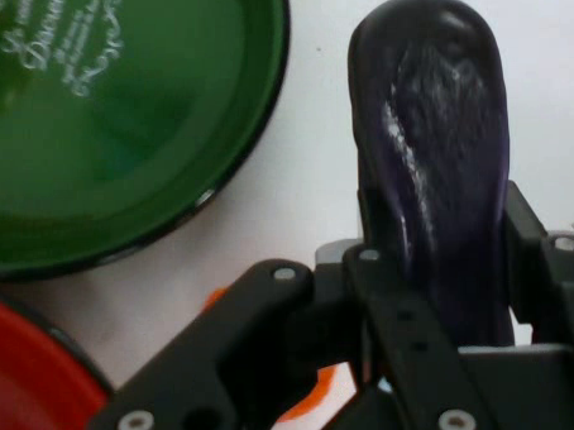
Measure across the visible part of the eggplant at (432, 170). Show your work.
Physical span ≈ 3.5 cm
Edges: (360, 176), (508, 165)
Apparent span = sqrt((508 - 360)^2 + (176 - 165)^2) = 148 px
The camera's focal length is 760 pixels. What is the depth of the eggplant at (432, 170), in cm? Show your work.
Depth = focal length * physical span / apparent span = 760 * 3.5 / 148 = 18.0 cm
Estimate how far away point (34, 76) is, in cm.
34.6
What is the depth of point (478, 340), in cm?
16.7
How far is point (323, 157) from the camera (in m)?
0.356
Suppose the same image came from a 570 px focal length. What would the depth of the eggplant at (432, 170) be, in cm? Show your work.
Depth = focal length * physical span / apparent span = 570 * 3.5 / 148 = 13.5 cm
